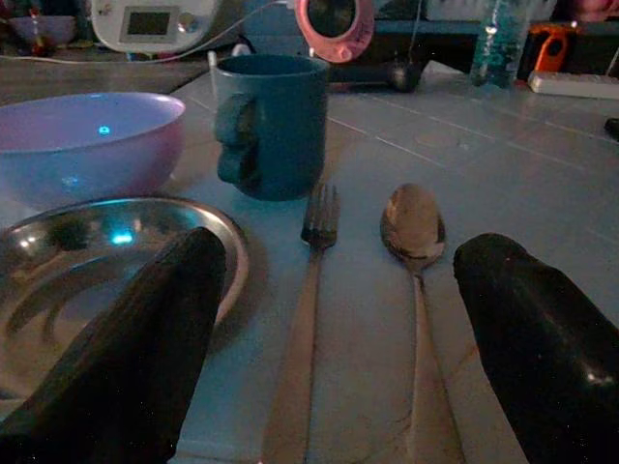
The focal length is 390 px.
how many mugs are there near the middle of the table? just one
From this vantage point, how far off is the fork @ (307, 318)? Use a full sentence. Relative to the camera, the fork @ (307, 318) sits at a depth of 16.9 centimetres.
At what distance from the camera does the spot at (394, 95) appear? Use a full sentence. The z-distance from the camera to the spot at (394, 95) is 52.1 centimetres.
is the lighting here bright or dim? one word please dim
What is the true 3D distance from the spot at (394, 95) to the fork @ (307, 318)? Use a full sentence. The real-world distance between the spot at (394, 95) and the fork @ (307, 318) is approximately 42.8 centimetres.
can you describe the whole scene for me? a gripper with two dark fingers is reaching over a pale tabletop set with a fork, a spoon, a mug, a shiny metal dish and a light purple bowl. behind them there's some clutter, including a white device with a small screen, a pink round-framed object and a clear bottle.
